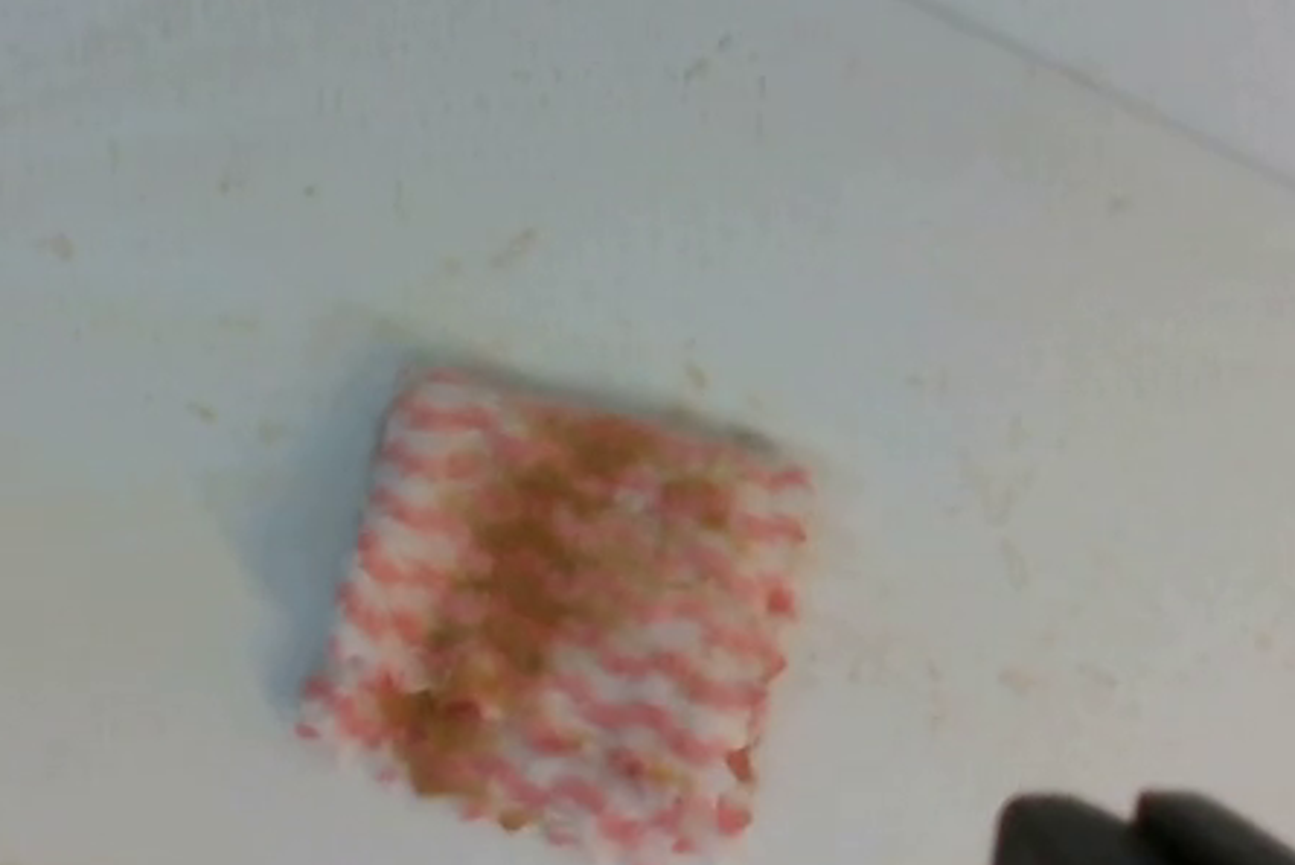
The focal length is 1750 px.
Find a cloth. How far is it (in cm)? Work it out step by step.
Position in the image: (563, 610)
Endpoints: (350, 559), (775, 683)
Size in pixels = √((775 - 350)² + (683 - 559)²) = 443 px
Real size ≈ 11.0 cm
Distance from the camera = focal length · real size / size in pixels = 1750 · 11.0 / 443 = 43.5 cm
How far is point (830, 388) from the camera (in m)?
0.473
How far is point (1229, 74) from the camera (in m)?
0.467
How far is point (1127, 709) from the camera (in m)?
0.442
